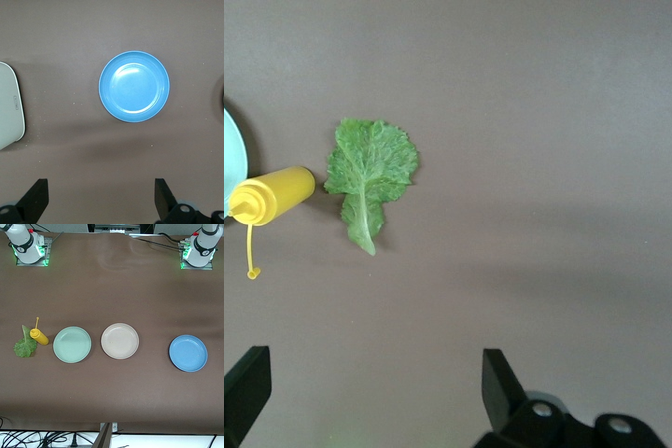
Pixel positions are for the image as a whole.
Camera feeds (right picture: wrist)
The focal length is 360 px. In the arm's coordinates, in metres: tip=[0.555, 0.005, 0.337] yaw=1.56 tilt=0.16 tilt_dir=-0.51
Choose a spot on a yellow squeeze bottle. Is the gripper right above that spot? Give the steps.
Yellow squeeze bottle: at (275, 194)
Going straight down, the gripper lands at: (411, 206)
Offset right in the image ≈ -0.132 m
Offset up in the image ≈ 0.039 m
Image right, in the arm's axes = (cos(yaw), sin(yaw)) = (cos(1.56), sin(1.56)) = (0.011, 1.000)
Image up, in the arm's axes = (-sin(yaw), cos(yaw)) = (-1.000, 0.011)
Move = offset right · image right + offset up · image up = -0.132 · (0.011, 1.000) + 0.039 · (-1.000, 0.011) = (-0.040, -0.132) m
Target = tip + move = (0.555, 0.005) + (-0.040, -0.132) = (0.515, -0.127) m
Distance to move = √((-0.040)² + (-0.132)²) = 0.138 m
Lined up (within 0.02 m)? 0.138 ≥ 0.02, so no
